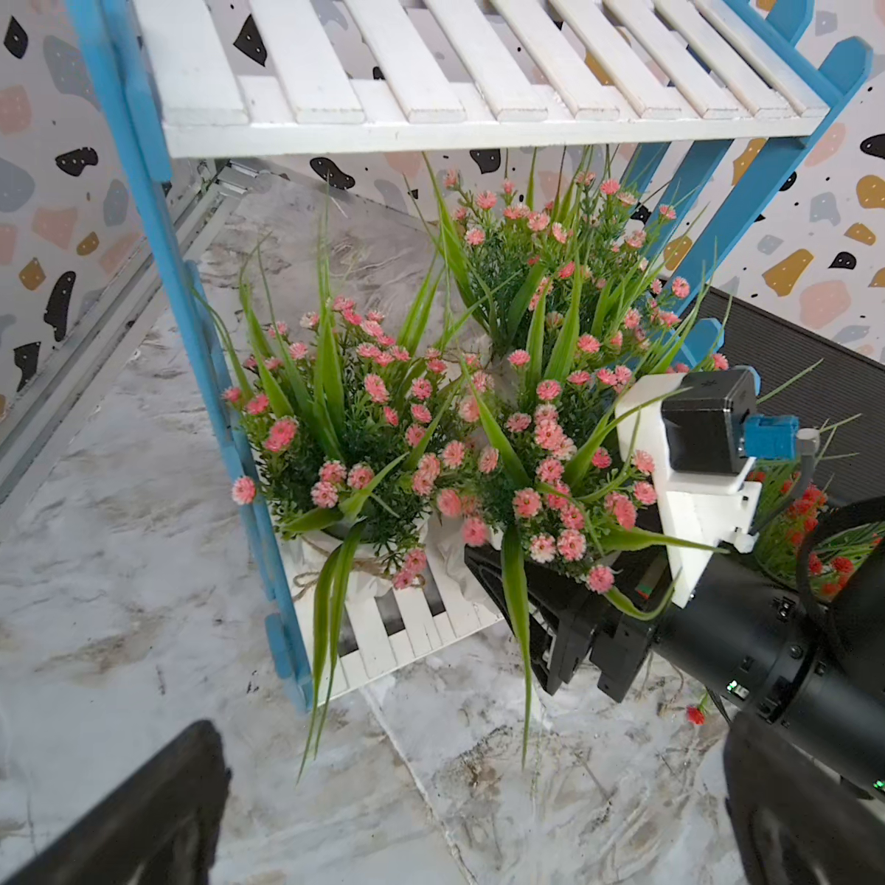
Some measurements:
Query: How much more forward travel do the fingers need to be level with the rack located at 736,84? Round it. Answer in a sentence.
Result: Along where the gripper points, the separation between its tips and the rack located at 736,84 is 19 centimetres.
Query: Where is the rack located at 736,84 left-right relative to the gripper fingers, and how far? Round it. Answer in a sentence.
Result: The lateral move that lines the hand up with the rack located at 736,84 is 11 centimetres to the right.
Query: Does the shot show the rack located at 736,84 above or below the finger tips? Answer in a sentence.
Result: In the shot, the rack located at 736,84 is above the finger tips.
